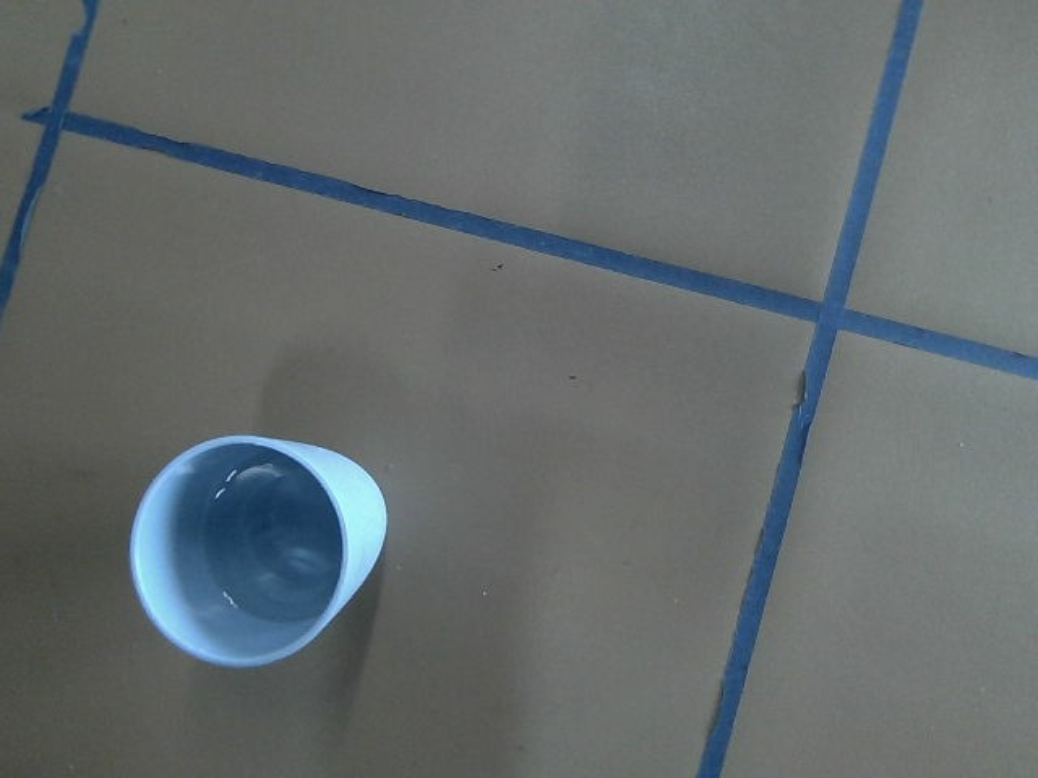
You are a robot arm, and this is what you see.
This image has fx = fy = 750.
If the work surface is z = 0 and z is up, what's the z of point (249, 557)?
31 mm
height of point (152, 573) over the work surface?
98 mm
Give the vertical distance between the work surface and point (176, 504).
85 mm
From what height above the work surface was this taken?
361 mm
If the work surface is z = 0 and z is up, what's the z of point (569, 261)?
0 mm
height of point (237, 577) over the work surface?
48 mm
